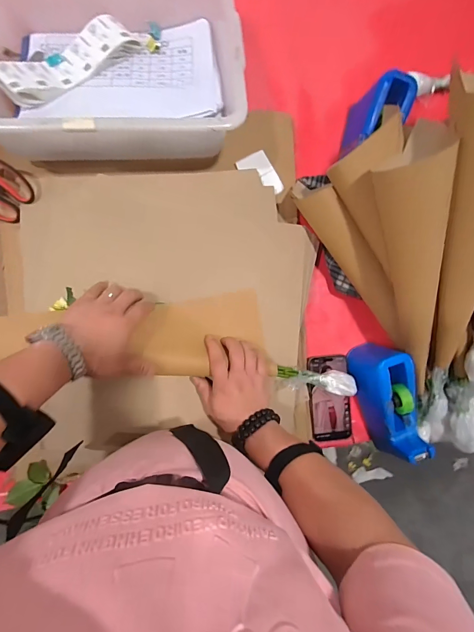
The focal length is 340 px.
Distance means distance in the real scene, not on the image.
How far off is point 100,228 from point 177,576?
0.484 metres

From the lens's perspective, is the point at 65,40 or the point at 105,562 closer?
the point at 105,562

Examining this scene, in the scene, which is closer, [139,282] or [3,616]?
[3,616]

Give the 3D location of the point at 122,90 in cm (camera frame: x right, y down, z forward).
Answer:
(-18.6, -36.7, 54.6)

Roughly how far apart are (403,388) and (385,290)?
177mm

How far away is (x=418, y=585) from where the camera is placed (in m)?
0.274

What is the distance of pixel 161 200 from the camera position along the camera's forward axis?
57.2 centimetres

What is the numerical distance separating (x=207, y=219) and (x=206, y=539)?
0.478 metres

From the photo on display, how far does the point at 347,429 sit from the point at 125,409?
1.360 feet

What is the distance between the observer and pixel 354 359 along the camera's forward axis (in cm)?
65.6

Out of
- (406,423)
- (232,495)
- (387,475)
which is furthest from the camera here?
(387,475)

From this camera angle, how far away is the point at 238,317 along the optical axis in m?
0.590

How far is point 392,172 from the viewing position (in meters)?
0.446

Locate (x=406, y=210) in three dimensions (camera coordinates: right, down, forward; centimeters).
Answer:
(23.4, -14.5, 46.2)

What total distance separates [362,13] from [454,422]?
84.5 centimetres

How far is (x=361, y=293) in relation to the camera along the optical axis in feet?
1.974

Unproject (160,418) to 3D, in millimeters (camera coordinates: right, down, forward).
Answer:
(-127, 170, 555)

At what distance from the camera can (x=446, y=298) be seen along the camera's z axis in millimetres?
525

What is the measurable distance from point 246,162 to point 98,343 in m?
0.412

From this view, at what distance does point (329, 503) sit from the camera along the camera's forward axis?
1.257 ft

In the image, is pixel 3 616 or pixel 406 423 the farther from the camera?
pixel 406 423

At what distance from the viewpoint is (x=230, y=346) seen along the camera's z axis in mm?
525

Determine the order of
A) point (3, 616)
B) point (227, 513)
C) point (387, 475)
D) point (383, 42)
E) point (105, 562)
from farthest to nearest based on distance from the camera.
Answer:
point (387, 475) → point (383, 42) → point (227, 513) → point (105, 562) → point (3, 616)
